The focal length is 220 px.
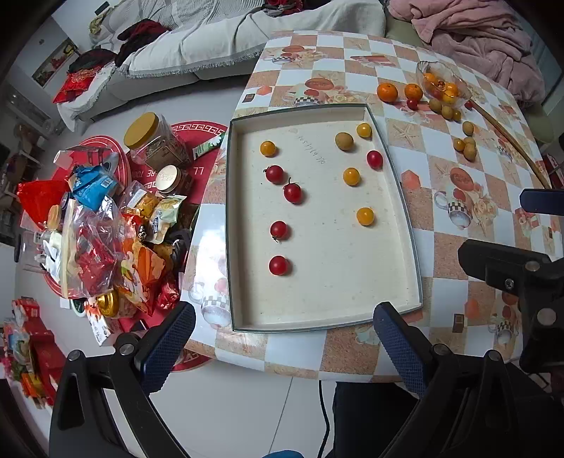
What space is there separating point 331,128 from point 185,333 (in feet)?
1.045

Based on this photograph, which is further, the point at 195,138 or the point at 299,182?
the point at 195,138

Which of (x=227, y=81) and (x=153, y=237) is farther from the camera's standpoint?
(x=227, y=81)

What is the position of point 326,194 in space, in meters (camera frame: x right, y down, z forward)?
(0.054, -0.059, 0.268)

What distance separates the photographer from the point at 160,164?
477mm

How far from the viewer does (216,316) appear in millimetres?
253

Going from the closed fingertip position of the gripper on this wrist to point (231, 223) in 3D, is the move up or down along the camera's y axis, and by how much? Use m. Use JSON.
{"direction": "up", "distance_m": 0.055}

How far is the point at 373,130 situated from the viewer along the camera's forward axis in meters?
0.268

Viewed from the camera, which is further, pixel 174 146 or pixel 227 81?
pixel 227 81

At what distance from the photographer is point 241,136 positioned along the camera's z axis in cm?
30.9

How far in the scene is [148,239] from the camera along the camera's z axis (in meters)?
0.421

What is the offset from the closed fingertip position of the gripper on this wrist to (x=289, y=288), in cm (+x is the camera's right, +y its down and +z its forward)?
(0.6, 2.0, 11.7)

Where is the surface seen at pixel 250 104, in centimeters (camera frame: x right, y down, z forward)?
(-6.0, -24.6, 33.3)

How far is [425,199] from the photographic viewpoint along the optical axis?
0.830 ft

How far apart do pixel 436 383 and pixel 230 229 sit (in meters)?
0.239

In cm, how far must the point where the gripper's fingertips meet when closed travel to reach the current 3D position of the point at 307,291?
11.9

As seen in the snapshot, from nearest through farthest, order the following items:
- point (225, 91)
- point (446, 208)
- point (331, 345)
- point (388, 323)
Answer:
point (388, 323) < point (331, 345) < point (446, 208) < point (225, 91)

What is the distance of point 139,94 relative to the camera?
1.042m

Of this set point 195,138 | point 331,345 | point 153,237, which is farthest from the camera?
point 195,138

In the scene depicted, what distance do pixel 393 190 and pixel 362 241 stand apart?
0.256ft

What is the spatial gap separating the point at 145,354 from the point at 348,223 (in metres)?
0.242

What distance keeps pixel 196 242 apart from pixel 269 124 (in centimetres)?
20.7

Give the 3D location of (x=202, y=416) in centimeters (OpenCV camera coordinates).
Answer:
(-38.0, 82.2, 71.1)

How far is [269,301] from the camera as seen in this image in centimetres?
24.8

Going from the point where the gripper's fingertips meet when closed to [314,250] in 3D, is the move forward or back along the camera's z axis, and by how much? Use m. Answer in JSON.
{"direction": "forward", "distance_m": 0.123}

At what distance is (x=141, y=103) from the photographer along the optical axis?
4.161 feet
